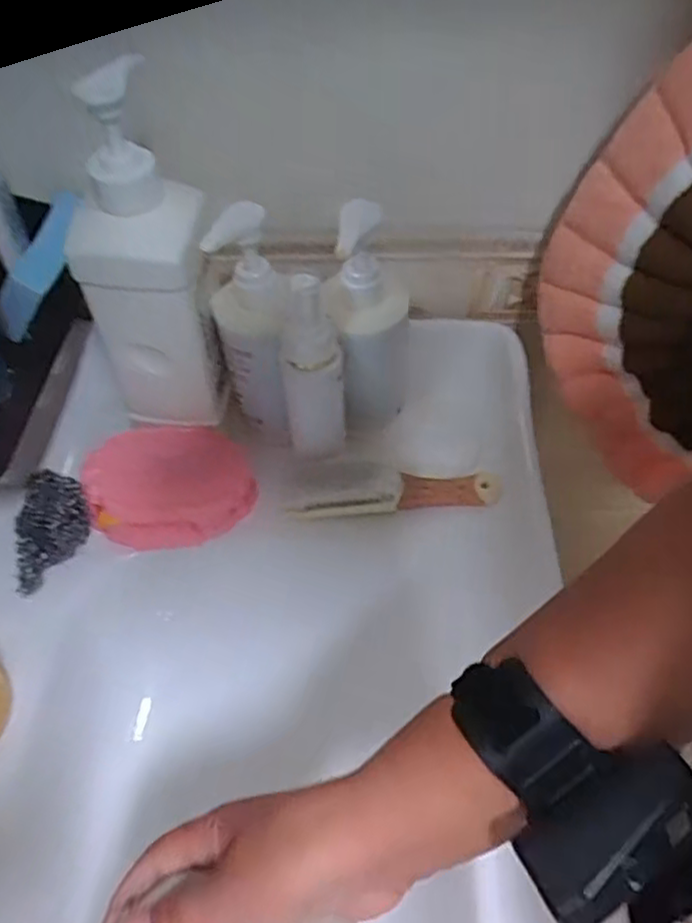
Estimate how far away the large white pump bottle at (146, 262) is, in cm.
47.1
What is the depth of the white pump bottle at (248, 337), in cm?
51.0
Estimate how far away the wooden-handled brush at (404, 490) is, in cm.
53.6
